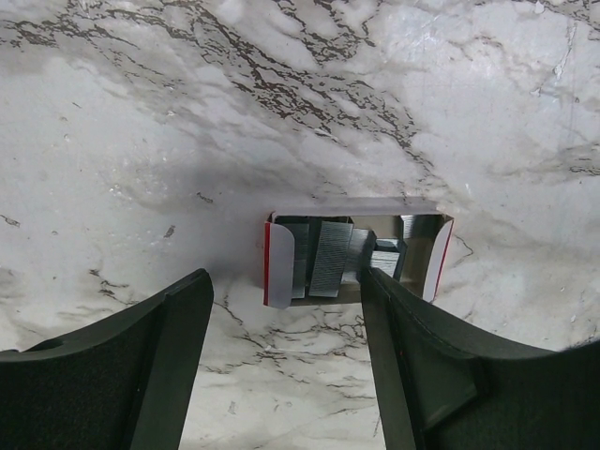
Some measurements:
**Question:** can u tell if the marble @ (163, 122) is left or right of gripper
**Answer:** Left, I think.

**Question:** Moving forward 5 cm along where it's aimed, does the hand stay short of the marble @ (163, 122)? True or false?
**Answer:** false

